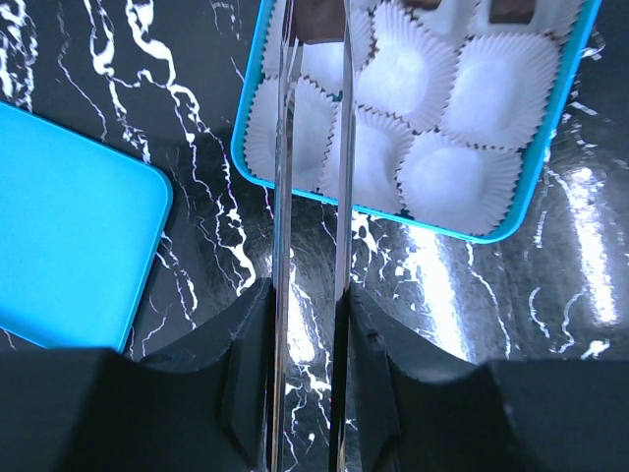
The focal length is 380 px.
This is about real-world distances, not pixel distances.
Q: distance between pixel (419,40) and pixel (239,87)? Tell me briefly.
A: Looks like 5.2in.
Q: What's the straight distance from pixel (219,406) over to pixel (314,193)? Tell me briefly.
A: Roughly 7.9in in a straight line.
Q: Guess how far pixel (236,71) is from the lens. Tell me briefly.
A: Close to 11.3in.
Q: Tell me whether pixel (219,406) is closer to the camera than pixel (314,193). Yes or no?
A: Yes
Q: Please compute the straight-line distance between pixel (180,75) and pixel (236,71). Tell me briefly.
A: Roughly 1.8in.
